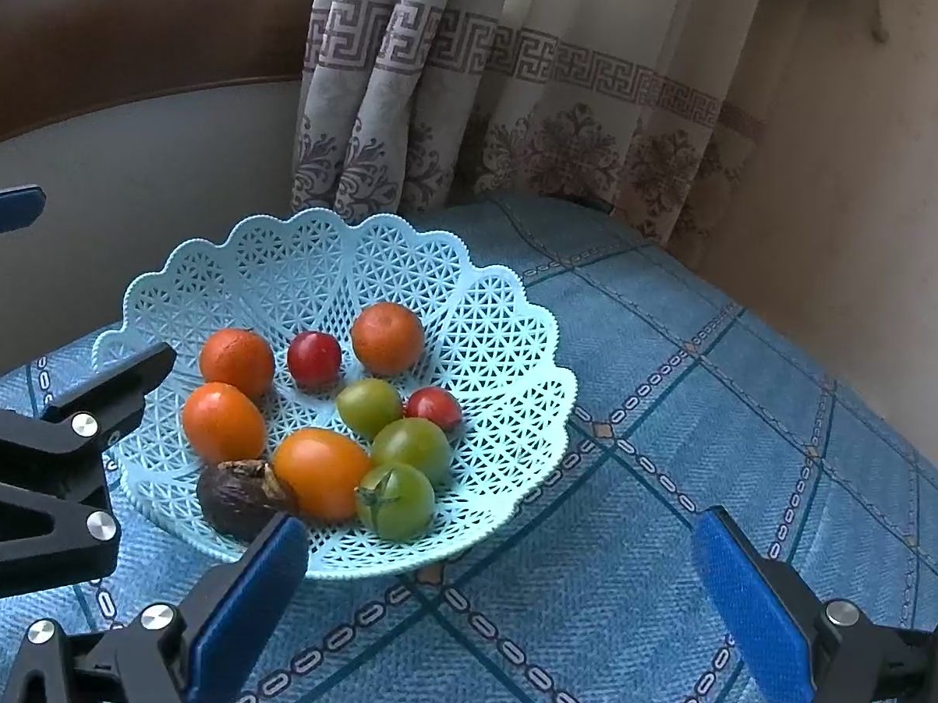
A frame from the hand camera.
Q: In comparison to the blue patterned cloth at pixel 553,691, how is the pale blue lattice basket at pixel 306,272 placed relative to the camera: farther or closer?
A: farther
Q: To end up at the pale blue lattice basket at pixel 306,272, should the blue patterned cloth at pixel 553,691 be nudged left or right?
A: left
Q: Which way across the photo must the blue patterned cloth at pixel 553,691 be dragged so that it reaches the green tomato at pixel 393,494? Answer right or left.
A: left
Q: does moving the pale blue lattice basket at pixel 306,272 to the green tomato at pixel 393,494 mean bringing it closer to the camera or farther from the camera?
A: closer
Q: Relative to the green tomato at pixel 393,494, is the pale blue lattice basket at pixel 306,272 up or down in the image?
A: up
